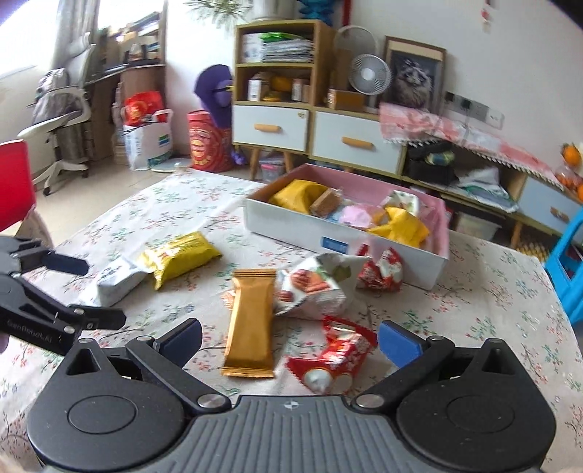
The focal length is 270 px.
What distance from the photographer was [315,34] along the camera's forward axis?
2.580ft

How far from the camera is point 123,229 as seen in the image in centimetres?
35.2

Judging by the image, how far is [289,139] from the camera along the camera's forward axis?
3.565 ft

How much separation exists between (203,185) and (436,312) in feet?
1.443

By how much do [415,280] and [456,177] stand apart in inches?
35.55

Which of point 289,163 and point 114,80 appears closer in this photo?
point 289,163

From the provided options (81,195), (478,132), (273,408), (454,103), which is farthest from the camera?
(81,195)

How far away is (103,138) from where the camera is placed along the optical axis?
1.666 m

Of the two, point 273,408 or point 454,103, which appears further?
point 454,103

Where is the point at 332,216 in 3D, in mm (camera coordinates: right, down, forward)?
(52, -54, 348)

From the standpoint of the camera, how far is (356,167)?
1052 mm

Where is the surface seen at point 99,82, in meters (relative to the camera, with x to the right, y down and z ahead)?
(-1.493, -1.354, 1.344)

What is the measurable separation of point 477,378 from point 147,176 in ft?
5.629

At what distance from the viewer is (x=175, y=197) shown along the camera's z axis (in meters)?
0.444

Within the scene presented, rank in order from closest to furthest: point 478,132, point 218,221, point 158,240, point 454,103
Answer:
point 158,240, point 218,221, point 478,132, point 454,103

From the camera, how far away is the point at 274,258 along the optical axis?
31.7cm

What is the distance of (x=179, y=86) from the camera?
55.28 inches

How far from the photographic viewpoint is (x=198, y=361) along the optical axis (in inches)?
7.83

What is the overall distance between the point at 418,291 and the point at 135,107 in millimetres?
1713

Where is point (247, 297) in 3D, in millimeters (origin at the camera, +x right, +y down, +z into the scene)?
(-40, 35, 234)

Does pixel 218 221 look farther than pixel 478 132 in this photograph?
No

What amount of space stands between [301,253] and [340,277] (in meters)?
0.100

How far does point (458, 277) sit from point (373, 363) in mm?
188
